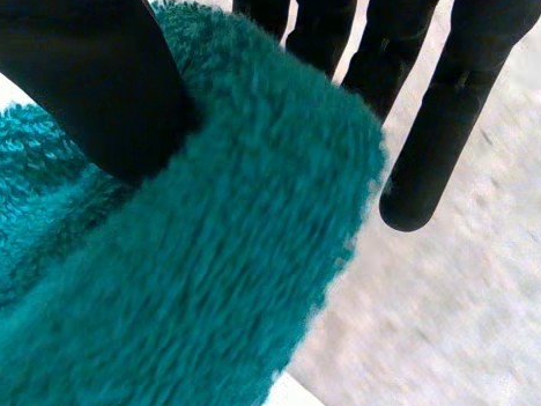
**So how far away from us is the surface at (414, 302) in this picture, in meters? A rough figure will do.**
0.60 meters

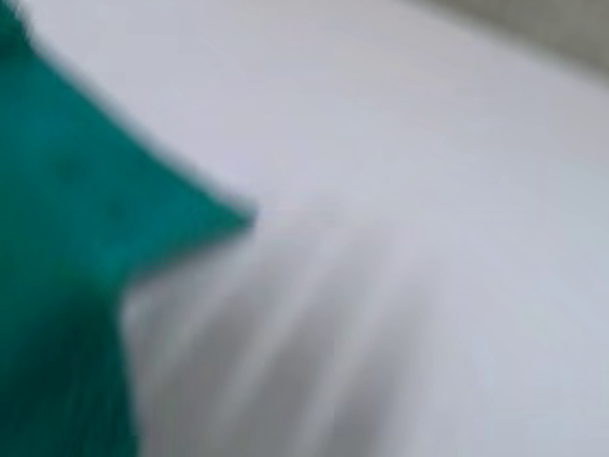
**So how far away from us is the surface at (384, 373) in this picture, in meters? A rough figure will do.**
0.32 meters

